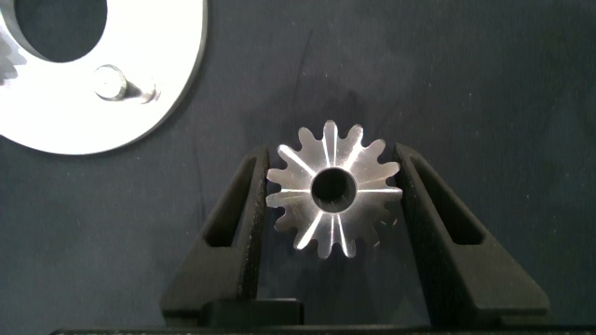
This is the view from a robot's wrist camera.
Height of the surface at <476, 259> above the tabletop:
0.08 m.
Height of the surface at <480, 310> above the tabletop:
0.09 m.
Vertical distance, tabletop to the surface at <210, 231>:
0.07 m.
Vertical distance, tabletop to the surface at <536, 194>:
0.00 m.
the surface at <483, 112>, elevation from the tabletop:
0.00 m.
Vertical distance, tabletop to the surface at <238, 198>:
0.06 m.
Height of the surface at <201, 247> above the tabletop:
0.08 m.
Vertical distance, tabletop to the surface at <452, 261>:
0.08 m.
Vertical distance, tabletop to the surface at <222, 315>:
0.10 m.
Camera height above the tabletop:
0.15 m.
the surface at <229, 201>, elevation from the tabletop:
0.06 m.
